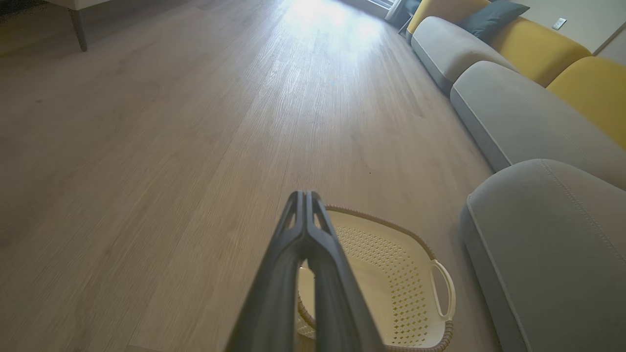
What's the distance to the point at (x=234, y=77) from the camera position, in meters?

1.00 m

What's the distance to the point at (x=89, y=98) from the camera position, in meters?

0.68 m

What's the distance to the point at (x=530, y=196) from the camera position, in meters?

0.56 m

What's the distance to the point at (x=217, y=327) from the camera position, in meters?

0.42 m

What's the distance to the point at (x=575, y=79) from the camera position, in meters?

1.41 m

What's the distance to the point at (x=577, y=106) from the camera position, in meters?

1.34 m

